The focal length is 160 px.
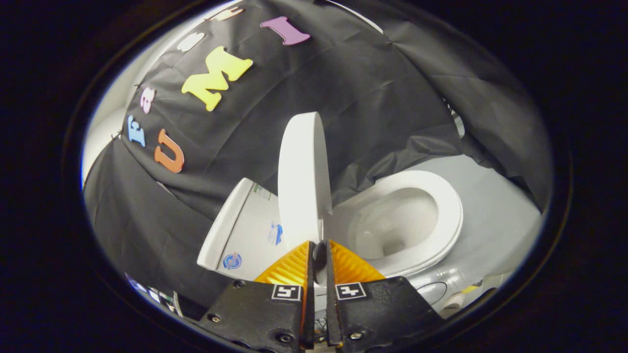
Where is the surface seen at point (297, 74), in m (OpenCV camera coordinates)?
(-0.109, -0.606, 0.626)

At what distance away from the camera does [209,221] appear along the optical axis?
110.2 cm

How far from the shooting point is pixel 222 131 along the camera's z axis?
2.469ft

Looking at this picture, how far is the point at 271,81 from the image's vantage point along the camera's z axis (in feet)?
2.08

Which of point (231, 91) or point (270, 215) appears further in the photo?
point (231, 91)

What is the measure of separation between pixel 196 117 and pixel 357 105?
949mm

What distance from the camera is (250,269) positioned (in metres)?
0.33

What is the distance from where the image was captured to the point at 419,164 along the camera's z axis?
2.611ft

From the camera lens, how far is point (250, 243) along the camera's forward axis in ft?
1.25

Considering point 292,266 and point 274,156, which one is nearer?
point 292,266

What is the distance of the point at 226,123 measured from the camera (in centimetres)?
73.3

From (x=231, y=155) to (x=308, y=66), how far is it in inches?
28.76

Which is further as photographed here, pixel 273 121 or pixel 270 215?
pixel 273 121

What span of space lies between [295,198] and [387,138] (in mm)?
891

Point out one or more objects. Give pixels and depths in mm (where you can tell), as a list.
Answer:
- black cloth wall (373,98): 711 mm
- bowl (397,220)
- white tank (240,230): 381 mm
- toilet lid (303,179)
- toilet seat (449,206)

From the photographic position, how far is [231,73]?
21.12 inches

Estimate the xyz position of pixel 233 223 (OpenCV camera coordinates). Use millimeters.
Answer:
(-235, 143, 378)

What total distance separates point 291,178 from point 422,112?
886 mm
